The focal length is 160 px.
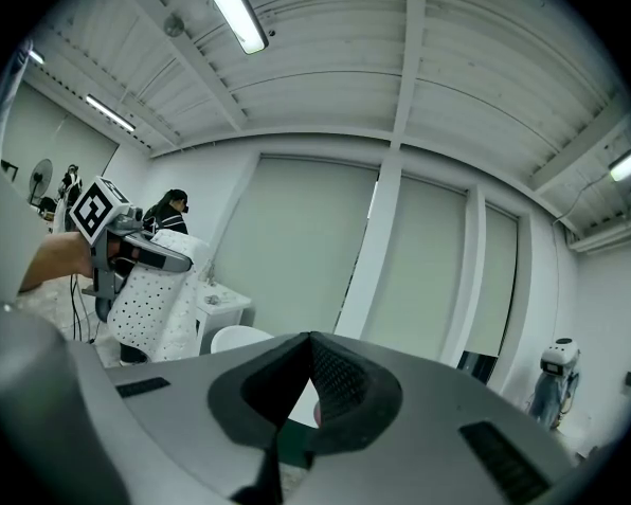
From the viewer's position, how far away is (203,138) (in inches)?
74.78

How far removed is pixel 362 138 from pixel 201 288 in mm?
2206

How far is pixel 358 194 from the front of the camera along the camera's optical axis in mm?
1565

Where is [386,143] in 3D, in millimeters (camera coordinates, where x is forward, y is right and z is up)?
(1418, 754, 1151)

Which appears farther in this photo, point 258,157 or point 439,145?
point 258,157

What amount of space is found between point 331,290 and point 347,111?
179.7 centimetres

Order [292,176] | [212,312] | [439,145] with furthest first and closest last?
[292,176]
[439,145]
[212,312]

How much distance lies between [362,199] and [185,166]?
9.666 ft

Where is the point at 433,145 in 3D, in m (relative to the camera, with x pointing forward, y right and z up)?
(1.138, 1.107, 1.005)

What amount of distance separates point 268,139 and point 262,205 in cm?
93.2

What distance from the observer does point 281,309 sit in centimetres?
147.3

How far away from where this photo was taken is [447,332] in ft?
3.67

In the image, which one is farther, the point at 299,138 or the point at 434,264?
the point at 299,138

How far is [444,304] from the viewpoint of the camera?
3.906 ft

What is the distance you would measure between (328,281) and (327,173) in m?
1.18

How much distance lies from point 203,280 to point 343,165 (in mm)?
1968

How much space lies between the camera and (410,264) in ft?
4.36

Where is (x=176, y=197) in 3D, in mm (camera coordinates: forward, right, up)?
(1020, -1136, 456)

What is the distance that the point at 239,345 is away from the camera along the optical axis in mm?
1006

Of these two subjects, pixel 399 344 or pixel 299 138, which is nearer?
pixel 399 344

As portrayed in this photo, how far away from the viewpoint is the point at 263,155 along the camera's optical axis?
1912mm

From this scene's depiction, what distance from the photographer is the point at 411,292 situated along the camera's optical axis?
1276mm

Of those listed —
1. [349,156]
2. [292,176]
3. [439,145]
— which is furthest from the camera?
[292,176]
